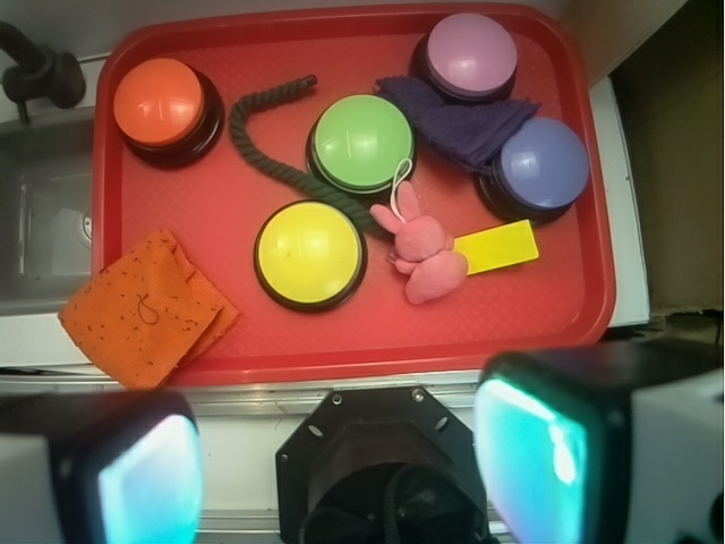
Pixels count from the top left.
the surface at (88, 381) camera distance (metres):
0.29
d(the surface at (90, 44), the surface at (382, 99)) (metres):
0.26
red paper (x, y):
Not in view
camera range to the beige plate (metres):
Not in the image
